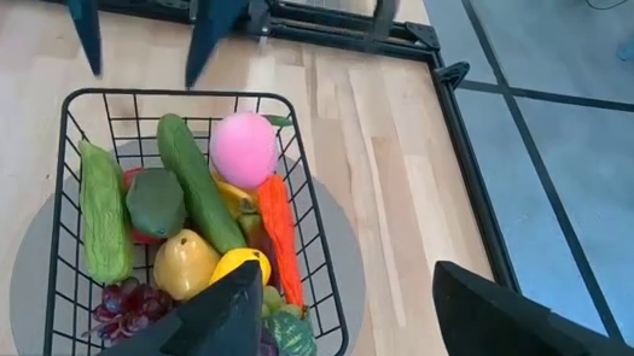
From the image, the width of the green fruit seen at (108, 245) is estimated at 1.5 inches.
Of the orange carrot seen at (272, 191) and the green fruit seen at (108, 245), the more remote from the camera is the orange carrot.
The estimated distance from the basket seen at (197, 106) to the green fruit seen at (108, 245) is 11.2 inches.
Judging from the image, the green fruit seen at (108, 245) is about 4.9 inches long.
